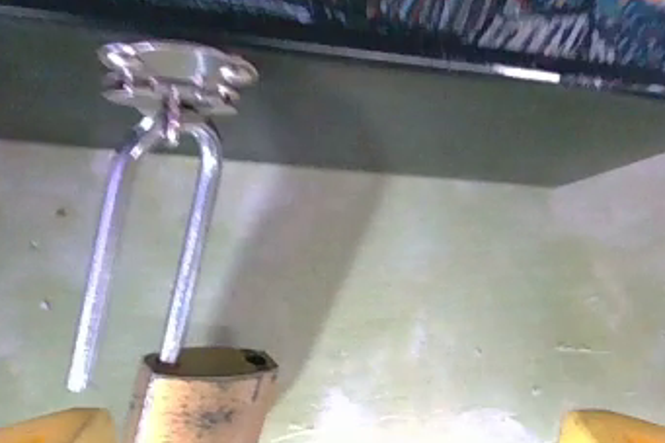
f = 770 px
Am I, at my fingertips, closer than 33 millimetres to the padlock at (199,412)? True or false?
false
